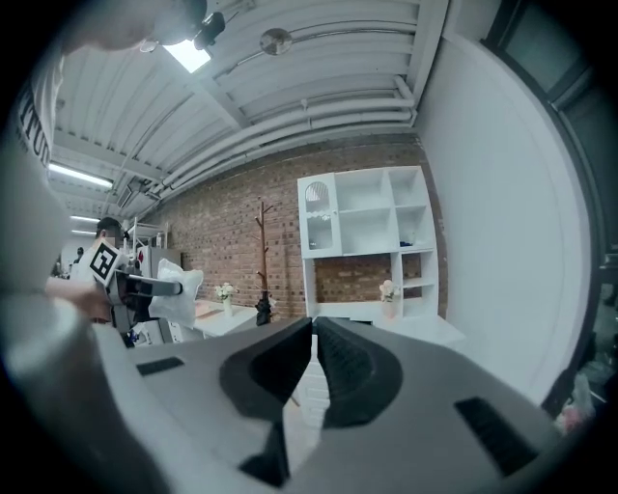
(1) depth from camera for the surface at (234, 316)
No need to be exact. Tell me briefly.
Solution: The depth is 1.2m.
(2) how far away is the surface at (238, 217) from the camera in this shot
No need to be exact. Tell me briefly.
Solution: The depth is 1.6m.
(3) Depth reading at the surface at (387, 195)? No need to be exact. Tell me briefly.
Solution: Its depth is about 1.0m.
(4) Which is nearer in depth, the surface at (444, 189) or the surface at (306, 158)? Tell me briefly.
Solution: The surface at (444, 189), it seems.
(5) Compared with the surface at (317, 132), is the surface at (219, 209) closer to the camera?
Solution: no
